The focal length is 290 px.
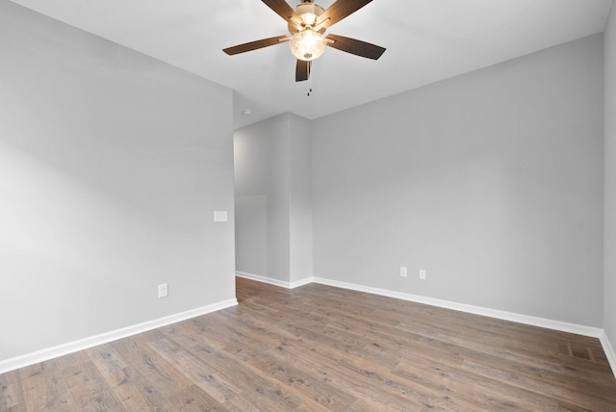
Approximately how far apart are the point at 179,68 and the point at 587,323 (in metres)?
4.49

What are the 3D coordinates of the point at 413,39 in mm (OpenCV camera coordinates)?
(910, -1434, 2516)

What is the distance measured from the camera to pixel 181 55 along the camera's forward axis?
2.76 metres

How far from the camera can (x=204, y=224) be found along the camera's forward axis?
3.21 m

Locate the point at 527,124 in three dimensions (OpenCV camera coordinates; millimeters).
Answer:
(2103, -778, 2785)

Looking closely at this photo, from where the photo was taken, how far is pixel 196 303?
3131 mm

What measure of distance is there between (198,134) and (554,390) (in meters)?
3.60

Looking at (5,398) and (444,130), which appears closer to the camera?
(5,398)

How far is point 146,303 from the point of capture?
2.75 meters

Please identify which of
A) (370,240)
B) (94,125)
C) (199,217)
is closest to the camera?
(94,125)

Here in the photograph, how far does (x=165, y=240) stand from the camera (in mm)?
2887

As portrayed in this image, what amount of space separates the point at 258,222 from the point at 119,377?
2911mm

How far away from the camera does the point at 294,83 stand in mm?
3328

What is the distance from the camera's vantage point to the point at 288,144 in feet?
14.1

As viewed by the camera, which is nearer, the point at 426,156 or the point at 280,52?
the point at 280,52

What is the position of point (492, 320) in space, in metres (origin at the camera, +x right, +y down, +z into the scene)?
(1.84, 1.14, 2.90)

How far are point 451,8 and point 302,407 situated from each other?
9.35ft

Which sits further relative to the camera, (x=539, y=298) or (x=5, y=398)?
(x=539, y=298)

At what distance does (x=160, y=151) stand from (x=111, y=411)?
2126 mm

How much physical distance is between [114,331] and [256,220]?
8.19ft

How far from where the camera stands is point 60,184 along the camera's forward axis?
2275mm

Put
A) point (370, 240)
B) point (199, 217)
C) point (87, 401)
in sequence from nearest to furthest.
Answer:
point (87, 401) < point (199, 217) < point (370, 240)

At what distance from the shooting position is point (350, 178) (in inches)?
163
